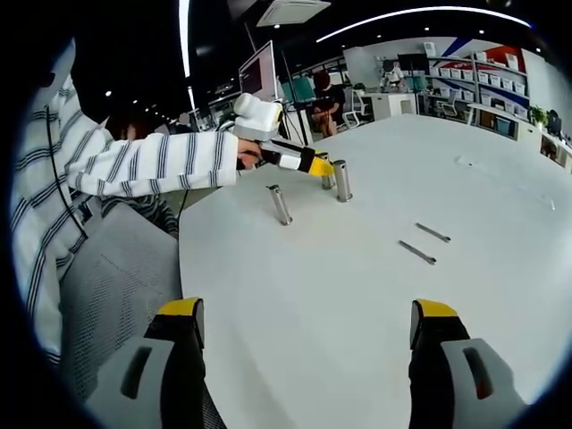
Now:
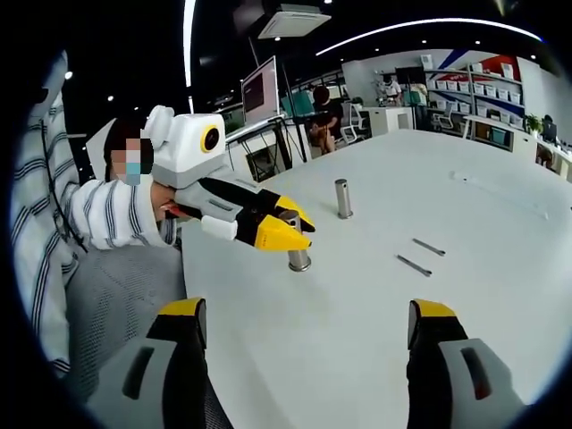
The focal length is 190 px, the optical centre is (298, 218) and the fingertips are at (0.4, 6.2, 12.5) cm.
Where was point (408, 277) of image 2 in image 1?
[411, 265]
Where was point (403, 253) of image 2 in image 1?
[406, 238]
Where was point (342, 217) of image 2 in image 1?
[341, 200]
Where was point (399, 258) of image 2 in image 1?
[402, 244]
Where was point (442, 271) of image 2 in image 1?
[447, 258]
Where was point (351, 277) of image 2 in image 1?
[351, 263]
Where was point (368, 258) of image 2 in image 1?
[369, 243]
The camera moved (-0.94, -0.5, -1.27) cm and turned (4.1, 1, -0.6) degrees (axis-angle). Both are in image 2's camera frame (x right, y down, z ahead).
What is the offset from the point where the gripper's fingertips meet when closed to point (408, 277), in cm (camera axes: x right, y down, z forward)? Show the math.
Same point in image 1: (411, 265)
Lens distortion: too large to triangulate
Depth ≈ 18.4 cm
Right of the camera ≈ 12.7 cm
Down from the camera ≈ 6.8 cm
From the fingertips = (right, down, depth) − fingertips = (12.7, 6.8, 18.4) − (0.4, 6.2, 12.5) = (12.3, 0.6, 5.9) cm
Between the fingers? no
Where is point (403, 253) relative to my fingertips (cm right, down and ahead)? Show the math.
Same point in image 1: (406, 238)
Lens distortion: too large to triangulate
Depth ≈ 21.6 cm
Right of the camera ≈ 13.6 cm
Down from the camera ≈ 4.5 cm
From the fingertips = (right, down, depth) − fingertips = (13.6, 4.5, 21.6) − (0.4, 6.2, 12.5) = (13.2, -1.7, 9.1) cm
Between the fingers? no
